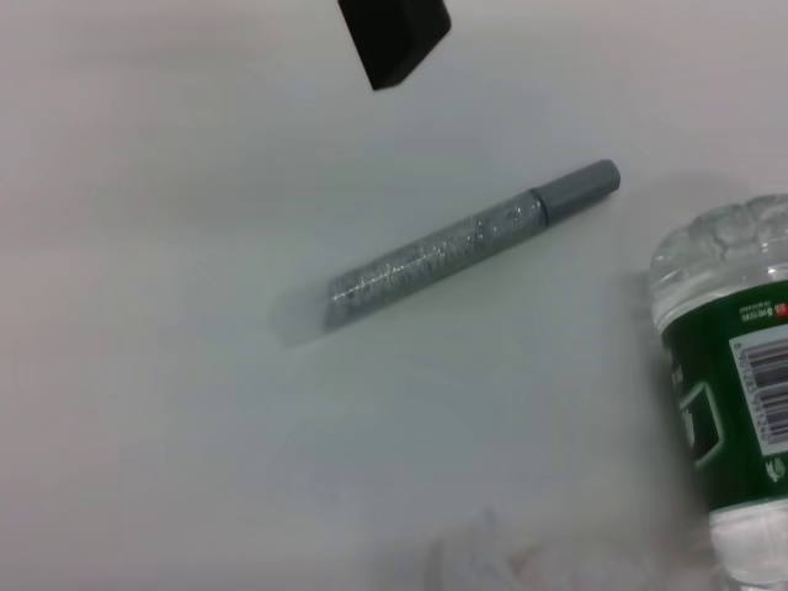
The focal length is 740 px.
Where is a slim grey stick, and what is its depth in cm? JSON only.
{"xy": [403, 271], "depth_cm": 23.9}
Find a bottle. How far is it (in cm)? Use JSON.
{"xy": [718, 277], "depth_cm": 20.4}
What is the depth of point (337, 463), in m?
0.224
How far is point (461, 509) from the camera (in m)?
0.221
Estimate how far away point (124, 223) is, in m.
0.249
